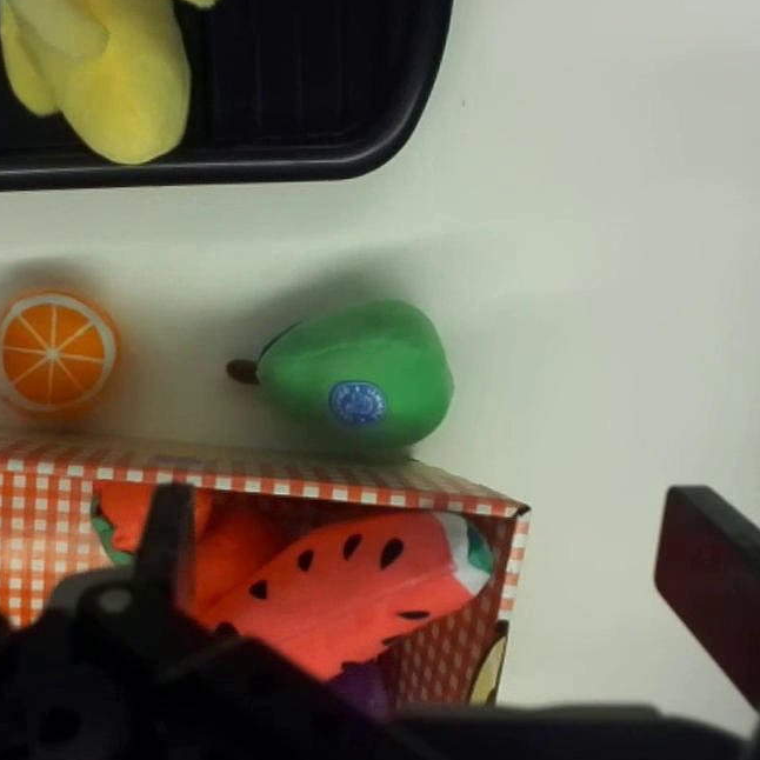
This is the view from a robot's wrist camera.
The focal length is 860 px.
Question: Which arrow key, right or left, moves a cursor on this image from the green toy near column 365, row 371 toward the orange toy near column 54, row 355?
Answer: left

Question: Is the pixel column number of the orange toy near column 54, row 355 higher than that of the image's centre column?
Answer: no

